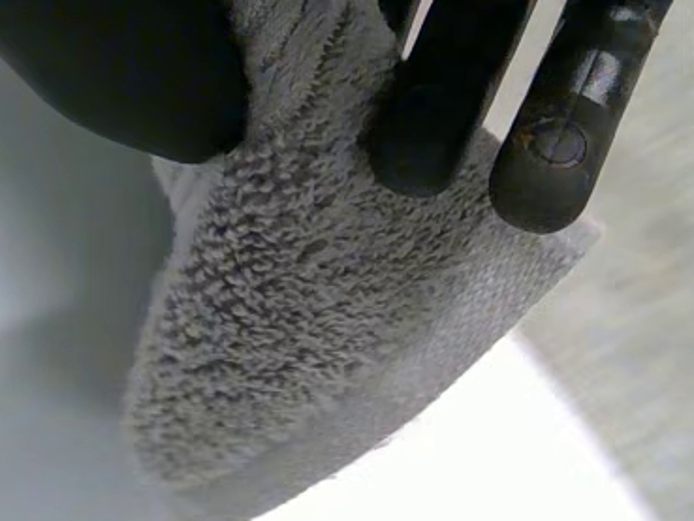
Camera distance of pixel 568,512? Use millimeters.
542 mm
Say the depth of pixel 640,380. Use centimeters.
64.3 cm
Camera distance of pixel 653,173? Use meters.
0.601 m
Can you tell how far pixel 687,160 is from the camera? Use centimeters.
58.9 cm
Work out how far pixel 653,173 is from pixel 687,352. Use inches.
5.9 in
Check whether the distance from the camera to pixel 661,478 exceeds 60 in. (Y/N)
N
